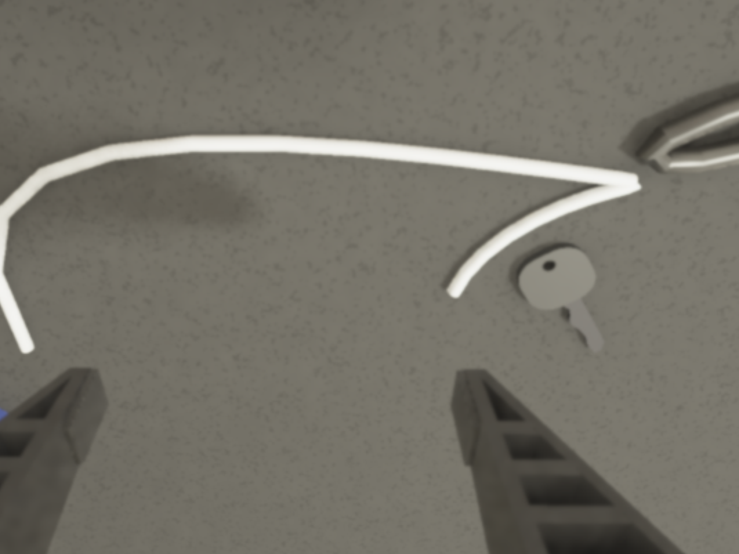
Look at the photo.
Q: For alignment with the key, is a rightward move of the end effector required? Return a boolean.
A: True
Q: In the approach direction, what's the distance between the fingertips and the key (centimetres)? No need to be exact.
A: 6
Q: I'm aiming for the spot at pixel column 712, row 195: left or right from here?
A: right
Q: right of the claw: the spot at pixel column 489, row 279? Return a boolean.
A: True
